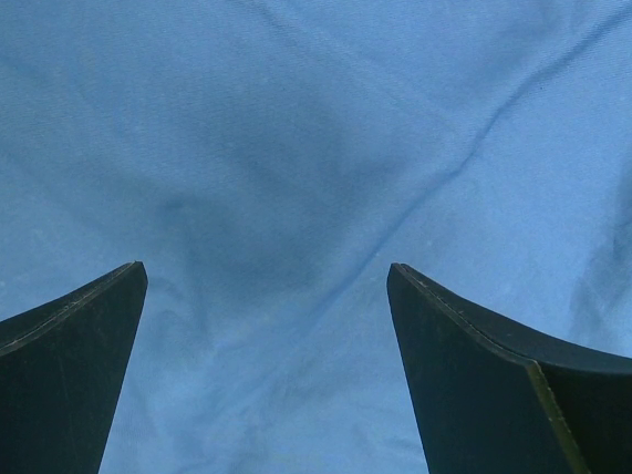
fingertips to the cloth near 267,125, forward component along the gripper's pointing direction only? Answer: 8 cm
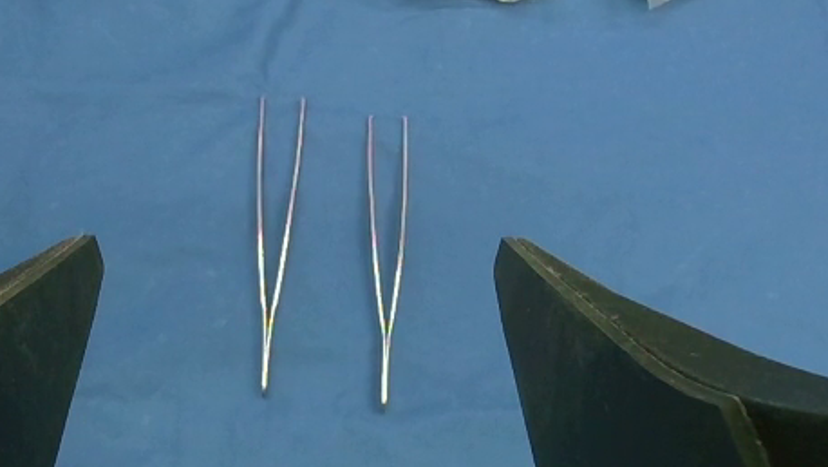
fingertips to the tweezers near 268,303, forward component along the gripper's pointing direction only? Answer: 7 cm
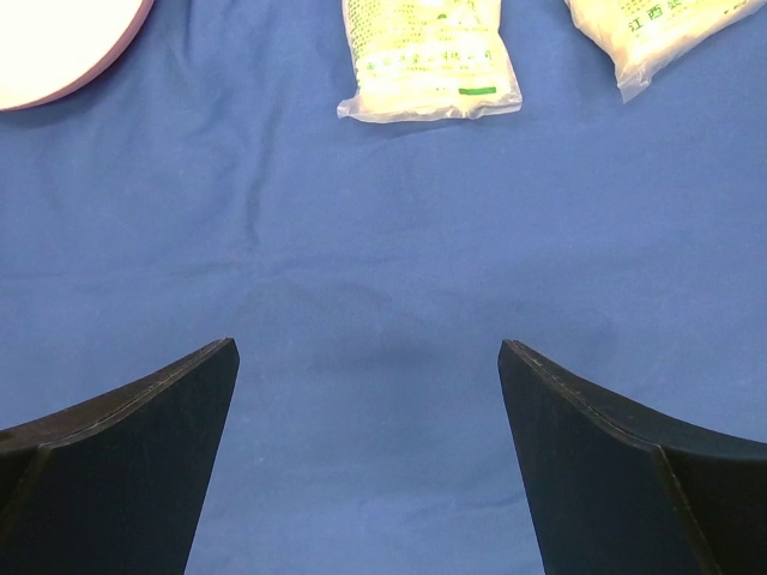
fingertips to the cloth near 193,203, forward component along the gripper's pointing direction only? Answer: 12 cm
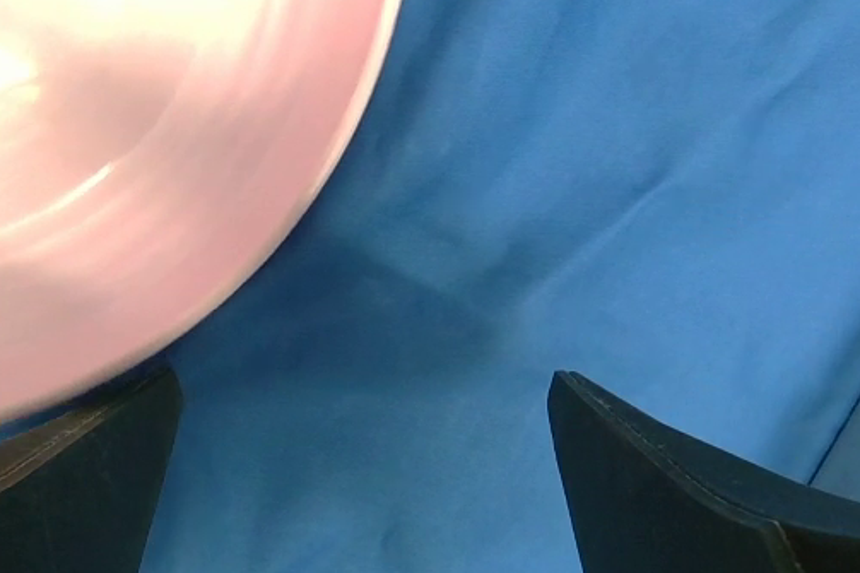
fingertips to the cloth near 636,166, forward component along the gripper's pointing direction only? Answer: 6 cm
